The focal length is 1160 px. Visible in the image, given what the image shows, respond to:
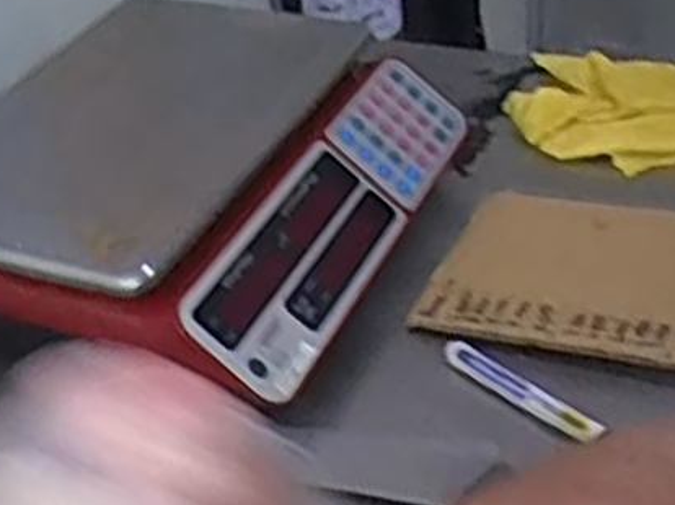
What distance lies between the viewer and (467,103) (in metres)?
1.02

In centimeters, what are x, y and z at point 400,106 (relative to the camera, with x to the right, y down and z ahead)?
(4.7, -10.9, 86.5)

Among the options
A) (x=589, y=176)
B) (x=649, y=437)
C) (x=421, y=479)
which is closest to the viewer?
(x=649, y=437)

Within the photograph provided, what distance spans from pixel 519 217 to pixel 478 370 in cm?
19.0

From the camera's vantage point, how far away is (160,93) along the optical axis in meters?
0.82

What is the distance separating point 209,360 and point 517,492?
425 millimetres

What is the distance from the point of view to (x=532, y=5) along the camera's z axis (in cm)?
225.4

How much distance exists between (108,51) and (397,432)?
0.35 m

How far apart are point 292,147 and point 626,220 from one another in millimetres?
246

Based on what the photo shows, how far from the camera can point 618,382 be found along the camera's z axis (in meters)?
0.71

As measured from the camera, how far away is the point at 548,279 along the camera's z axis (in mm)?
891

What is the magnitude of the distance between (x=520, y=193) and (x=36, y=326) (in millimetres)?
386

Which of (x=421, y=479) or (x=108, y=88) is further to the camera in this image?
(x=108, y=88)

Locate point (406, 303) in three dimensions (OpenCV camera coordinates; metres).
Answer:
(0.047, 0.035, 0.792)

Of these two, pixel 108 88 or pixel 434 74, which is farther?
pixel 434 74

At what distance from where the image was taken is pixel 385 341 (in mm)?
762

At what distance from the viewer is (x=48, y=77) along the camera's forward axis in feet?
2.65

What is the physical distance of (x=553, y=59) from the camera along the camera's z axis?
1.02 metres

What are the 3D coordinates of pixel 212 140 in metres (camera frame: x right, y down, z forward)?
(-0.088, -0.079, 0.812)

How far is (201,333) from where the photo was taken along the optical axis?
66.2 cm

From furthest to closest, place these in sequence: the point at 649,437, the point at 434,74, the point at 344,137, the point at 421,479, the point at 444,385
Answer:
the point at 434,74
the point at 344,137
the point at 444,385
the point at 421,479
the point at 649,437
